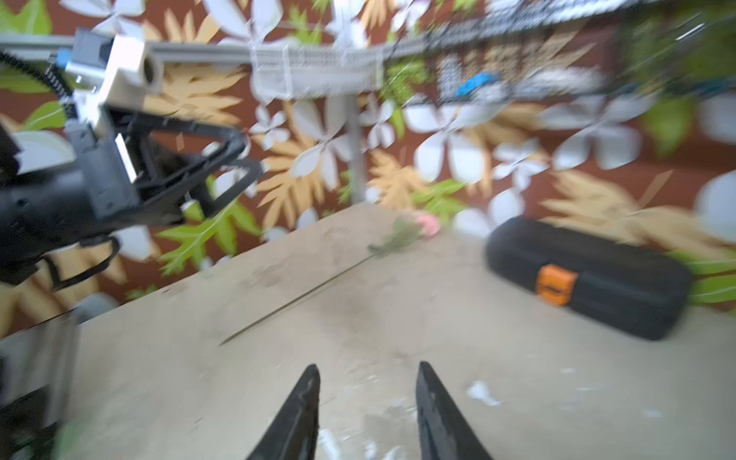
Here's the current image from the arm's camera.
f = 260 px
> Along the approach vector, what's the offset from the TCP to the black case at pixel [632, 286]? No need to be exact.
Around 20 centimeters to go.
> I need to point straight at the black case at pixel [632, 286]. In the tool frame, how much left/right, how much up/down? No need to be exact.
Move 33 centimeters to the right and 12 centimeters down.
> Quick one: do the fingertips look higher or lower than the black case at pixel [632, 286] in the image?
The fingertips are lower in the image.
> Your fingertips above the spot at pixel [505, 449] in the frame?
Yes.
